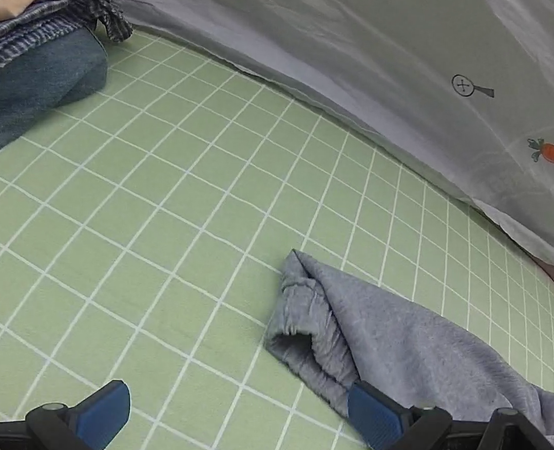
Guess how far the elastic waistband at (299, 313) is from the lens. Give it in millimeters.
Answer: 255 millimeters.
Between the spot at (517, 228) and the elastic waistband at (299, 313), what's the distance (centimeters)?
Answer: 38.8 centimeters.
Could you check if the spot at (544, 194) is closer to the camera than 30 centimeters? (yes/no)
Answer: No.
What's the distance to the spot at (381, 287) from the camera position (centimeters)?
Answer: 32.9 centimeters.
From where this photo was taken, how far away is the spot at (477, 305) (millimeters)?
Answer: 375 millimeters.
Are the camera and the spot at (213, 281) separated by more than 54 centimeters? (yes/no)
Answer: No.
